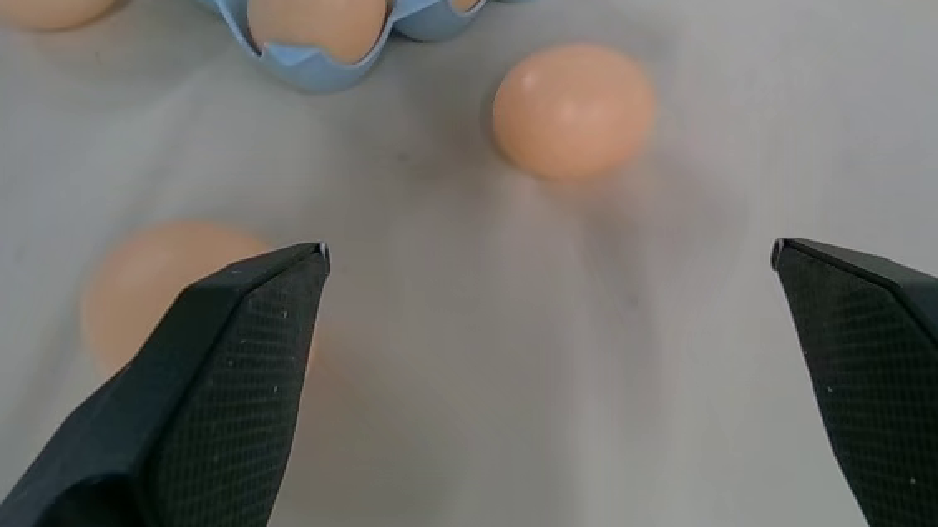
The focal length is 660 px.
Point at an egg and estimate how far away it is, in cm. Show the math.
Location: (576, 103)
Opposite edges: (493, 112), (654, 112)
Span in the image = 654 - 493 = 161 px
Real span ≈ 4.8 cm
Distance = focal length * real span / span in the image = 660 * 4.8 / 161 = 19.7 cm
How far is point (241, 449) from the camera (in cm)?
7.0
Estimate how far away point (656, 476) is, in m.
0.153
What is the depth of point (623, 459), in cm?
15.5
